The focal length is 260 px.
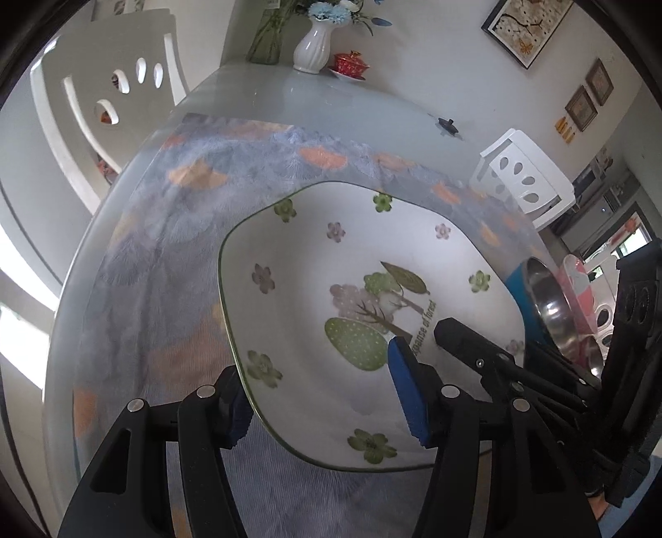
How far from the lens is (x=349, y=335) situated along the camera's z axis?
13.7cm

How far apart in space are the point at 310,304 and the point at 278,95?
0.415 meters

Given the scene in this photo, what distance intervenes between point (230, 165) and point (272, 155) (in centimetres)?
5.2

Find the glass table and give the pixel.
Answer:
[331,108]

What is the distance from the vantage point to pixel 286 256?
14.8 cm

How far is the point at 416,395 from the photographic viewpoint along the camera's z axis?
0.073 meters

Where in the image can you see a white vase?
(313, 42)

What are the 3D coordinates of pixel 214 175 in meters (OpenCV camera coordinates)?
(-0.106, -0.093, 0.207)

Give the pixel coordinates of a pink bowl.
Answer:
[579,282]

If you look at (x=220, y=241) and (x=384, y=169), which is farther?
(x=384, y=169)

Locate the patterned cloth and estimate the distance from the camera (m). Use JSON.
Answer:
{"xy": [174, 248], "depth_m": 0.156}

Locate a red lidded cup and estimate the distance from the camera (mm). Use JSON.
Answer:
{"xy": [350, 64], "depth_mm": 524}

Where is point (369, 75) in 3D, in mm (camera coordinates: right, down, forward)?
(130, -639, 622)

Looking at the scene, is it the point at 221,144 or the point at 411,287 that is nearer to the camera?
the point at 411,287

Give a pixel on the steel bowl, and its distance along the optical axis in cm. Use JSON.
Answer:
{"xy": [546, 306], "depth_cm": 20.2}

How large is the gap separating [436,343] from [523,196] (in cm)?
75.5

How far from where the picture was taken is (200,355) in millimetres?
128

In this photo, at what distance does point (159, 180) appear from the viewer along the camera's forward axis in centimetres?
18.4

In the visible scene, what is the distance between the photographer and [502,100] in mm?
652

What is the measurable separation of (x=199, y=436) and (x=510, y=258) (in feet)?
1.398

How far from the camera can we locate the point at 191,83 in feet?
1.197

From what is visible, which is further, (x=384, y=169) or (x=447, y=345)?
(x=384, y=169)

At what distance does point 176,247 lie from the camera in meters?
0.157
